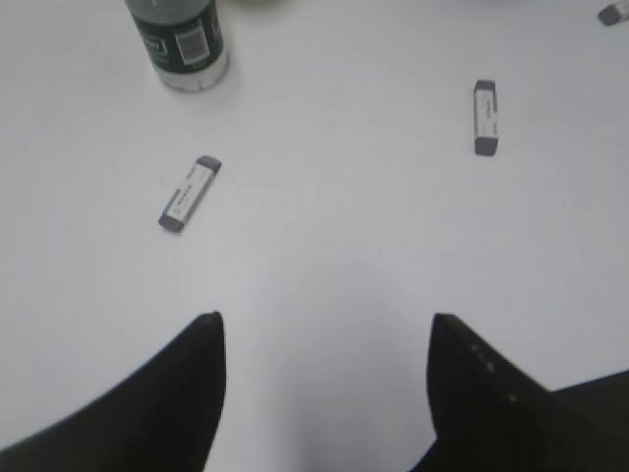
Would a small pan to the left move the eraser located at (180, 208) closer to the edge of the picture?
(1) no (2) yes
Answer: 1
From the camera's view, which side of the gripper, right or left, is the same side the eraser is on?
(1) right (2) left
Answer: 2
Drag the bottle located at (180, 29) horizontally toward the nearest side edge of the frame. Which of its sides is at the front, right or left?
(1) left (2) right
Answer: 1
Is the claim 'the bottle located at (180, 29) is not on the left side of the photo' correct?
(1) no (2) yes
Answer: 1
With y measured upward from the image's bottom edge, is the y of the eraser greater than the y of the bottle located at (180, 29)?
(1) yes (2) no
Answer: 2
